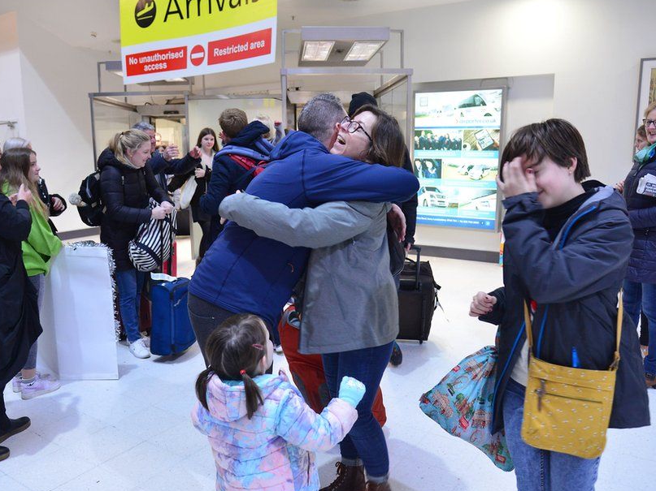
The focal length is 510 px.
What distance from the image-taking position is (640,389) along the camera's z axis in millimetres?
1277

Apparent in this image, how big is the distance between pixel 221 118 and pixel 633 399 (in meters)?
2.49

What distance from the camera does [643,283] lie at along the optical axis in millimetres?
3197

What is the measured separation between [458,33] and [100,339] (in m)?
5.61

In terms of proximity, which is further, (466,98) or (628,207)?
(466,98)

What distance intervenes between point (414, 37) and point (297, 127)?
5564 millimetres

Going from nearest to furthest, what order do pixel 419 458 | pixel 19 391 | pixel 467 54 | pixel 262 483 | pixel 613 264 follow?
pixel 613 264 < pixel 262 483 < pixel 419 458 < pixel 19 391 < pixel 467 54

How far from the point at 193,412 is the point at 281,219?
607mm

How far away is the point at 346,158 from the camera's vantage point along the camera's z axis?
1.52m

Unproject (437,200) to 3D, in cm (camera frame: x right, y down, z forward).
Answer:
(150, -61, 710)

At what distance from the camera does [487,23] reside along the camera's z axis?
6.39 m

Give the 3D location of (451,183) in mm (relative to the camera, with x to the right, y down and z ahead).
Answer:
(1653, -839, 6960)

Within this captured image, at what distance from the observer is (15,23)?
25.2 feet

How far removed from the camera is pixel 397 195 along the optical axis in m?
1.53

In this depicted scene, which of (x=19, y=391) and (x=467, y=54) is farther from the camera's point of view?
(x=467, y=54)

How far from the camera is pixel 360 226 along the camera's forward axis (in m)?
1.54

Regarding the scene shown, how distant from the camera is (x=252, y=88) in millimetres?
8528

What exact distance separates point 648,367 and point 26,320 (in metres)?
3.59

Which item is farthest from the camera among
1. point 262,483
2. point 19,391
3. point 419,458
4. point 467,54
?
point 467,54

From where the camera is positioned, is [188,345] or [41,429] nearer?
[41,429]

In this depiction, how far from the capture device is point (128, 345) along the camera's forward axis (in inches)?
154

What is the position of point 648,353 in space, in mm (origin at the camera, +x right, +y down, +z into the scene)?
(2006, 678, 3280)

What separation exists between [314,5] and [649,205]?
498cm
